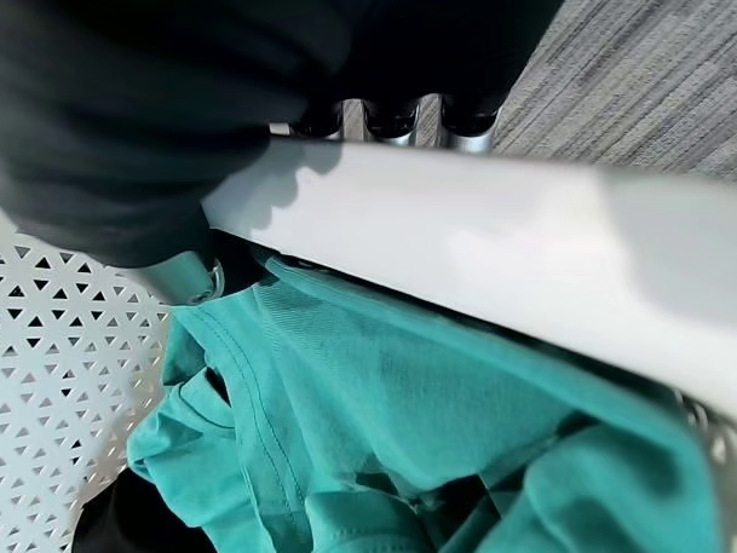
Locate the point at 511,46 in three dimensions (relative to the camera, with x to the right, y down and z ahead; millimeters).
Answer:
(25, -40, 71)

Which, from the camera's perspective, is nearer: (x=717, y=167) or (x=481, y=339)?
(x=481, y=339)

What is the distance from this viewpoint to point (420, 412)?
0.078 meters

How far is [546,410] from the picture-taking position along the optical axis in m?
0.066

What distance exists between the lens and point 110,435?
20.3cm

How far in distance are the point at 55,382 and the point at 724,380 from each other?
244mm

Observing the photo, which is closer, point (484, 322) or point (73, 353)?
point (484, 322)

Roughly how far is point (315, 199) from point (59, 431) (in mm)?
212

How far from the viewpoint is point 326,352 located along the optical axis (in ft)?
0.298

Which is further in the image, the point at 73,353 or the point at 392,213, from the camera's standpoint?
the point at 73,353

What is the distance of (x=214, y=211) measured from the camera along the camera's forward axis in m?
0.083

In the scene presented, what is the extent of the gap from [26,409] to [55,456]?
0.032 m

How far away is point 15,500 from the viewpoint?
0.587ft

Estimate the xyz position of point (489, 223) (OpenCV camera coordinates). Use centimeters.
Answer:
(1.8, -0.8, 5.8)

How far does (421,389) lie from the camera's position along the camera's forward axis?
7.7 cm

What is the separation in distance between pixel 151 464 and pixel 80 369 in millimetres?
64

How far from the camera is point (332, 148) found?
0.068 meters

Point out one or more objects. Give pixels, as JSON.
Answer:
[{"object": "teal cloth", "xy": [381, 403]}]
